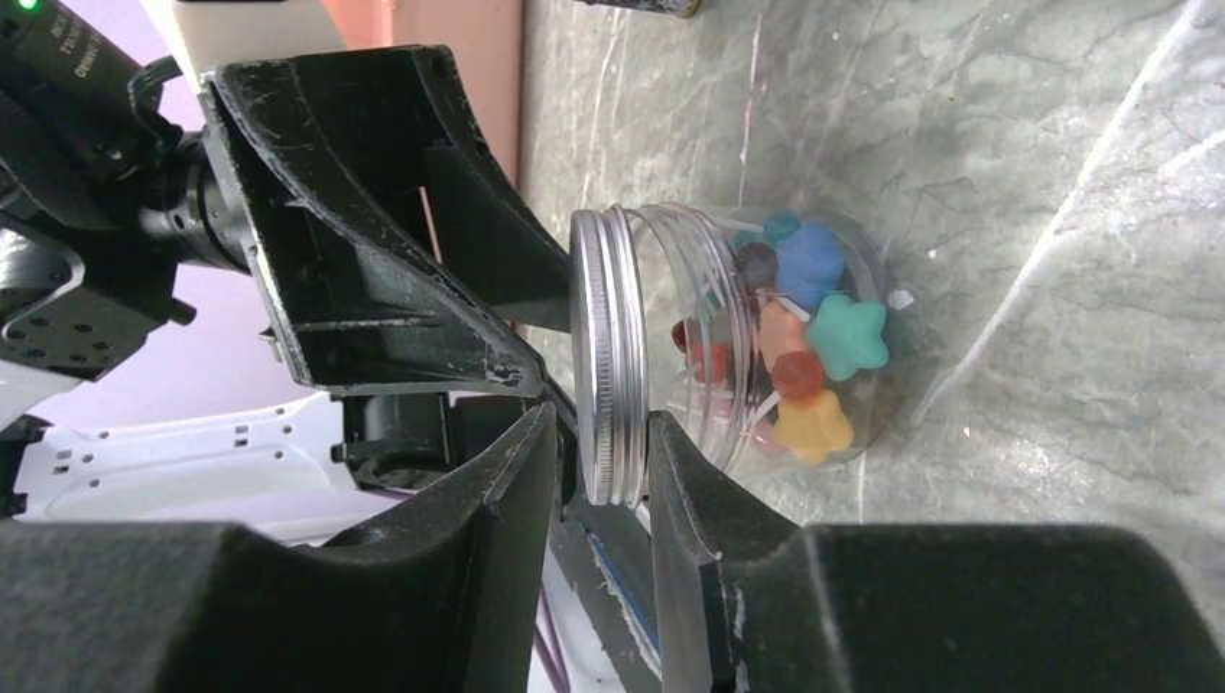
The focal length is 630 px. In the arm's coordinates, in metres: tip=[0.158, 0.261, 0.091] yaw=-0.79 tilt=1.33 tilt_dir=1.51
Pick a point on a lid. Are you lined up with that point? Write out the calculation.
Lid: at (605, 289)
Going straight down, the gripper lands at: (599, 422)
Gap right in the image ≈ 0.001 m
Gap up in the image ≈ 0.031 m
Image right, in the arm's axes = (cos(yaw), sin(yaw)) = (cos(-0.79), sin(-0.79)) = (0.704, -0.710)
Image up, in the arm's axes = (-sin(yaw), cos(yaw)) = (0.710, 0.704)
Move = gap right * image right + gap up * image up = 0.001 * (0.704, -0.710) + 0.031 * (0.710, 0.704) = (0.023, 0.021) m
Goal = tip + move = (0.158, 0.261) + (0.023, 0.021) = (0.181, 0.282) m
Length of the move = sqrt(0.023^2 + 0.021^2) = 0.031 m
Lined up (within 0.02 m)? 0.031 >= 0.02, so no
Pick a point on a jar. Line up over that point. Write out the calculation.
Jar: at (733, 342)
Going straight down, the gripper lands at: (599, 422)
Gap right in the image ≈ 0.013 m
Gap up in the image ≈ 0.018 m
Image right, in the arm's axes = (cos(yaw), sin(yaw)) = (cos(-0.79), sin(-0.79)) = (0.704, -0.710)
Image up, in the arm's axes = (-sin(yaw), cos(yaw)) = (0.710, 0.704)
Move = gap right * image right + gap up * image up = 0.013 * (0.704, -0.710) + 0.018 * (0.710, 0.704) = (0.022, 0.003) m
Goal = tip + move = (0.158, 0.261) + (0.022, 0.003) = (0.180, 0.264) m
Length of the move = sqrt(0.022^2 + 0.003^2) = 0.022 m
Lined up before moving (within 0.02 m)? 0.022 >= 0.02, so no
